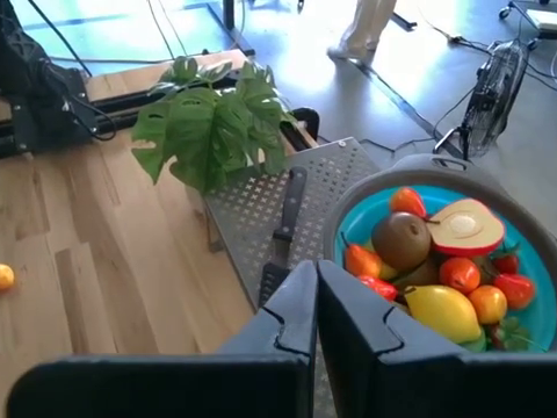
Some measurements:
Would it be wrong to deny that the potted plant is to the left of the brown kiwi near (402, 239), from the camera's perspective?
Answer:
yes
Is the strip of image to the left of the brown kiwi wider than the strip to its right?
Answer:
yes
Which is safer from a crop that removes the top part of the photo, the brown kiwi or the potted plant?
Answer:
the brown kiwi
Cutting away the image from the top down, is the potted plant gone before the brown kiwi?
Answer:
yes
